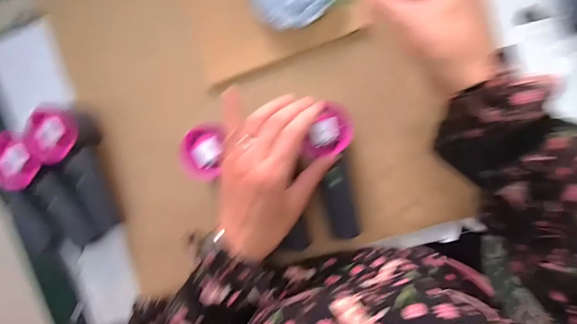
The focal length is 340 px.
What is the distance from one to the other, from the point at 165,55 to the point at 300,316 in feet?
1.171

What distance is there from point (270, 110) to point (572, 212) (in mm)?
268

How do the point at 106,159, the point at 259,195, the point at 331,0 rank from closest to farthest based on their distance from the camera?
1. the point at 259,195
2. the point at 331,0
3. the point at 106,159

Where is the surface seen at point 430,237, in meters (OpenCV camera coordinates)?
(0.172, 0.092, 0.407)

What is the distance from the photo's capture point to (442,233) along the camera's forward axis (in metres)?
0.403

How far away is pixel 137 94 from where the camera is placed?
1.438 feet

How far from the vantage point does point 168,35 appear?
0.448 metres

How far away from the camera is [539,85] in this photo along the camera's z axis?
26.1cm

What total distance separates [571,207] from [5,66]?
62.0cm

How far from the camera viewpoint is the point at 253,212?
0.314m

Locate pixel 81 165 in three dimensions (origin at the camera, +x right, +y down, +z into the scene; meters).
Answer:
(-0.245, 0.006, 0.421)

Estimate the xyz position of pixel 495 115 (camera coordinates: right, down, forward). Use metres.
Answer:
(0.166, -0.037, 0.271)

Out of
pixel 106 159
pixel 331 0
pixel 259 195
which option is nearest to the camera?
pixel 259 195

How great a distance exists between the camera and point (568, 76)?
386mm

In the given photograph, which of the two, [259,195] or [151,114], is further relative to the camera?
[151,114]

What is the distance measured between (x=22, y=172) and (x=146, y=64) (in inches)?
7.42

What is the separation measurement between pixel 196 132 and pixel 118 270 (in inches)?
9.45

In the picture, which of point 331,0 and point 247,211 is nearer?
point 247,211

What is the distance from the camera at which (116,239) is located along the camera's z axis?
18.28 inches

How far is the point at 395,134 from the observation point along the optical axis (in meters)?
0.411

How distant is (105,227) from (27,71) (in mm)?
212

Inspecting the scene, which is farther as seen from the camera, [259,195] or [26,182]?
[26,182]

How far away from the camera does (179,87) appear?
44.6 centimetres
